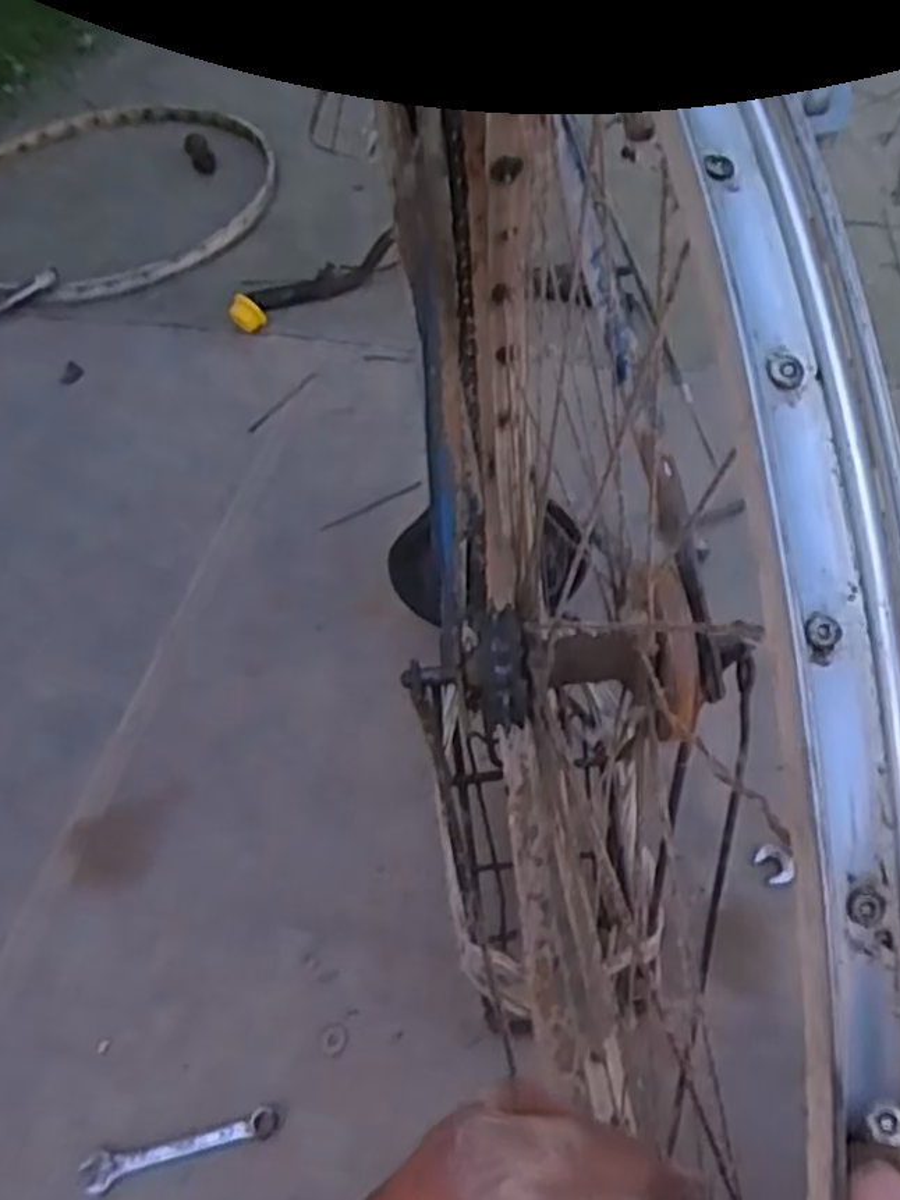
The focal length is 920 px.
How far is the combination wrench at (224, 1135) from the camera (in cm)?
72.8
